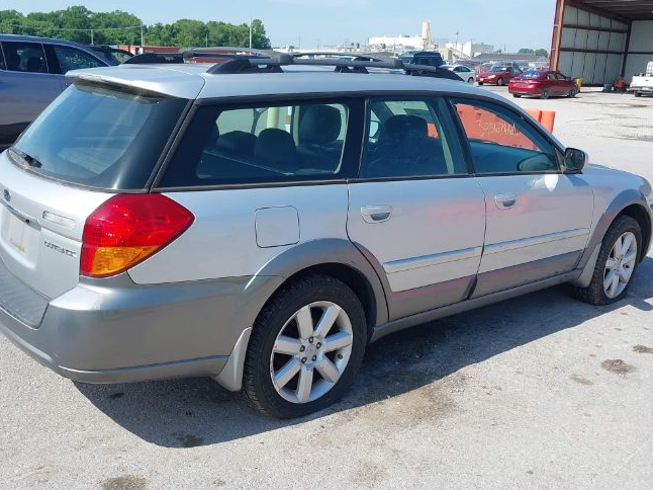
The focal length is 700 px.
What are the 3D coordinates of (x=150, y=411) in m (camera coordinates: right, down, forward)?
(-0.90, 0.84, 3.52)

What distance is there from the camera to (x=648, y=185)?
5.57m

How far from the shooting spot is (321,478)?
9.91ft

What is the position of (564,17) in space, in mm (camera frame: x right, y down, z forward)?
(13060, -12459, 38762)

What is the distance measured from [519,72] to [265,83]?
1566 inches

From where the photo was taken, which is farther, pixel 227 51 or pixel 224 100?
pixel 227 51

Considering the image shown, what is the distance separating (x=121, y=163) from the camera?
9.71ft

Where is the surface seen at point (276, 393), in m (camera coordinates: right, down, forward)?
(-0.24, 0.71, 3.36)

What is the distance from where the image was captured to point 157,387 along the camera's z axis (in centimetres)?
378

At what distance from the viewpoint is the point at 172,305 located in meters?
2.92

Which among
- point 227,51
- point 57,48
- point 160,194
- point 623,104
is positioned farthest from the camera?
point 623,104

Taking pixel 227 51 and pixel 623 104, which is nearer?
pixel 227 51

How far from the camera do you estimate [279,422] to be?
347cm

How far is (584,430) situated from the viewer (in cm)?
350

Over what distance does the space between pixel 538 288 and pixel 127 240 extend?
3.01 metres

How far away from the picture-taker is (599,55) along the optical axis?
4309cm

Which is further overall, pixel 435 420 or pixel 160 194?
pixel 435 420

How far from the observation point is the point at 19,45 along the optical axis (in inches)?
401

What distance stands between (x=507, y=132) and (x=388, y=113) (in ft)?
4.27

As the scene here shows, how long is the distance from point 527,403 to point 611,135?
16.3 m

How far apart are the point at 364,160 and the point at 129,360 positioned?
154 cm

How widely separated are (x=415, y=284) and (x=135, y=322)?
5.36 ft

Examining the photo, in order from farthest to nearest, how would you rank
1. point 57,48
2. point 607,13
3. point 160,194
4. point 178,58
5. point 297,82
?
point 607,13, point 57,48, point 178,58, point 297,82, point 160,194
